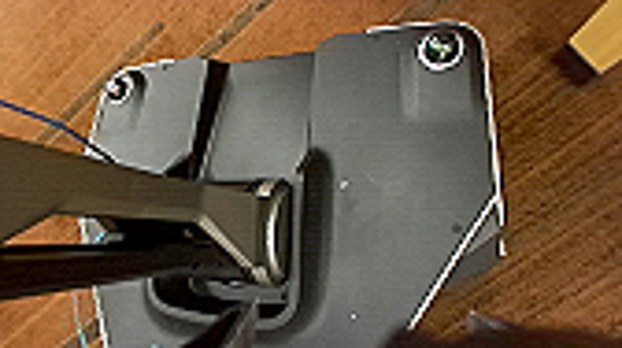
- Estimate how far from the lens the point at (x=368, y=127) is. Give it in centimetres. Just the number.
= 43.2
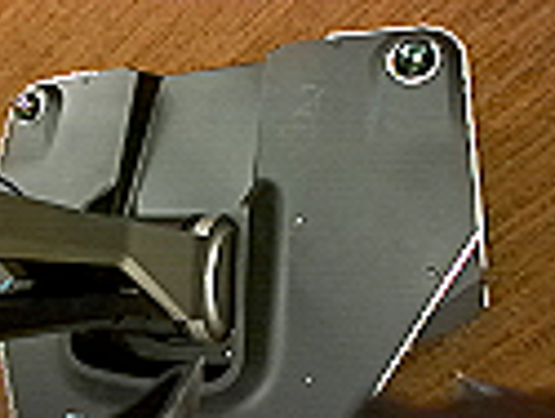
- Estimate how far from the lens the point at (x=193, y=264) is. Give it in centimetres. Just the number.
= 35.9
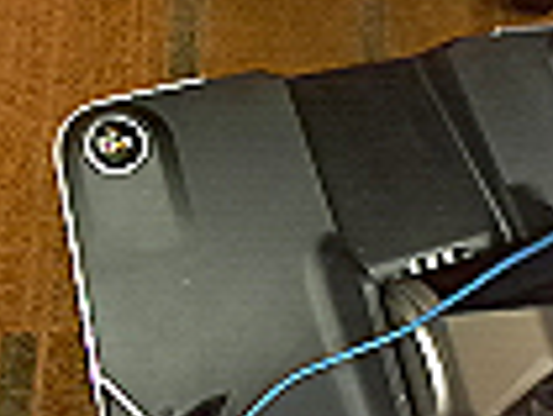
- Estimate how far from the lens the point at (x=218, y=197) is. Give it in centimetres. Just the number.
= 43.8
